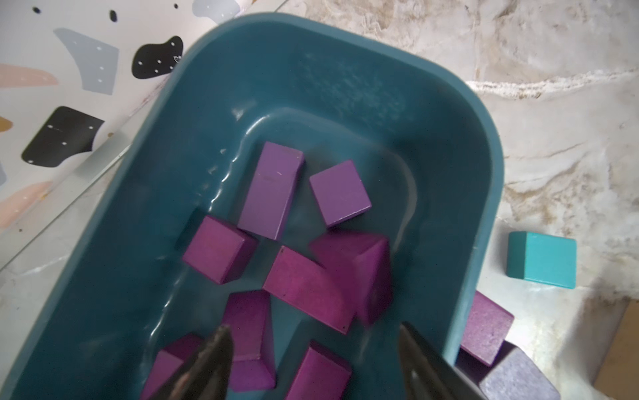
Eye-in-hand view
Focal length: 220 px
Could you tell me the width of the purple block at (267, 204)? About 2.8 cm across.
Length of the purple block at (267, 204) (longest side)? Estimated 5.7 cm.
